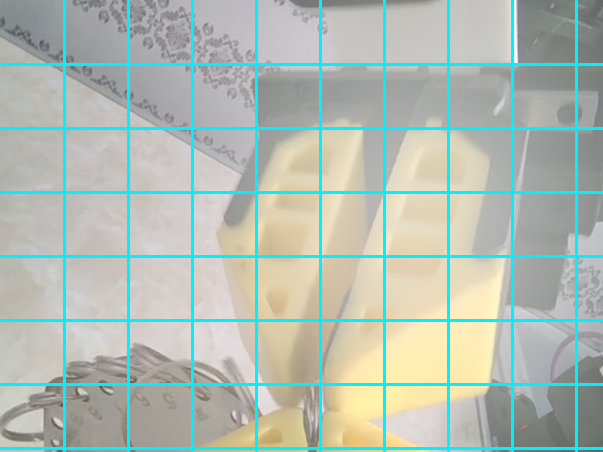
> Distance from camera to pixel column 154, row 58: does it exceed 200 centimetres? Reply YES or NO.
NO
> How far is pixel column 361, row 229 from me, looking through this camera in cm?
12.9
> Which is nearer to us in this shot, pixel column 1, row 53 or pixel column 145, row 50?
pixel column 1, row 53
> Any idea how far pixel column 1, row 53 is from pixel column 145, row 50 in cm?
16.3
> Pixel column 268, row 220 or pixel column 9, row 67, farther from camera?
pixel column 9, row 67
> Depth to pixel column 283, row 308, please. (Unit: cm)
9.9
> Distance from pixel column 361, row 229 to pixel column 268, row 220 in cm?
2.9
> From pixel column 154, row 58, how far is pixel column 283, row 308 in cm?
64.2
